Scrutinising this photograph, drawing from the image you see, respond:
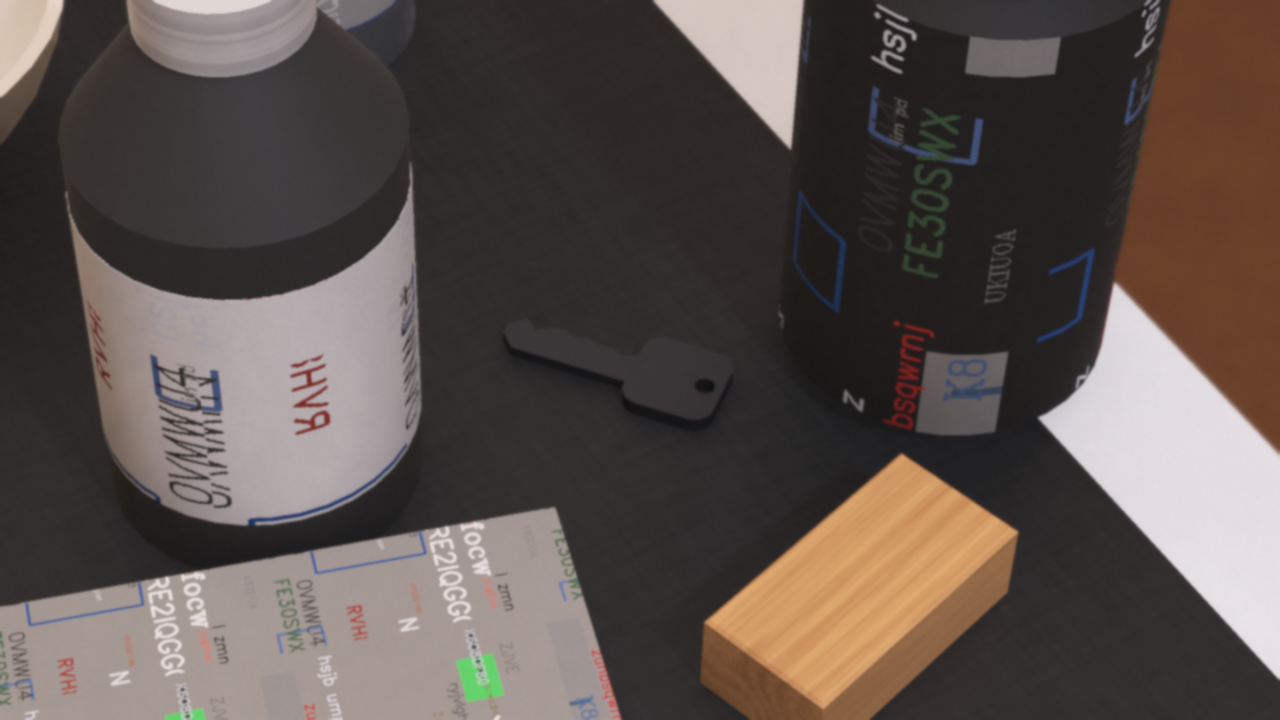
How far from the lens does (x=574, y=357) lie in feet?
1.888

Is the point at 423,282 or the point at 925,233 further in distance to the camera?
the point at 423,282

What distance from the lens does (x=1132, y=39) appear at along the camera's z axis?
19.70 inches

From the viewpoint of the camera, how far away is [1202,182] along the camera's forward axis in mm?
1666

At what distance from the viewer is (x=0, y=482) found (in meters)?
0.554

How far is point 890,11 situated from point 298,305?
0.109 m

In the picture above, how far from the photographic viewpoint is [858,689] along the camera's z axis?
0.509m

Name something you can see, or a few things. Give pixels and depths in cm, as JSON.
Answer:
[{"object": "block", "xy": [859, 602], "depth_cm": 51.6}]

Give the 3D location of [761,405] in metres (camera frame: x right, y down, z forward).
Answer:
(0.023, 0.009, 0.572)

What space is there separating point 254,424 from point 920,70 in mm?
128

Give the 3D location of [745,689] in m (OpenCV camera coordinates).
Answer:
(0.018, 0.057, 0.516)

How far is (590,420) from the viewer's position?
56.8 cm

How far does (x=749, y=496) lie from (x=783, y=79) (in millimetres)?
118

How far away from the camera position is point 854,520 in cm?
52.9

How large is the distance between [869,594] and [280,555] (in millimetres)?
106

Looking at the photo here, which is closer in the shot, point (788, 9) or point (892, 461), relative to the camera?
point (892, 461)

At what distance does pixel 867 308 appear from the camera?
54.3 cm

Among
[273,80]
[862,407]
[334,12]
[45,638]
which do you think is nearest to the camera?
[273,80]
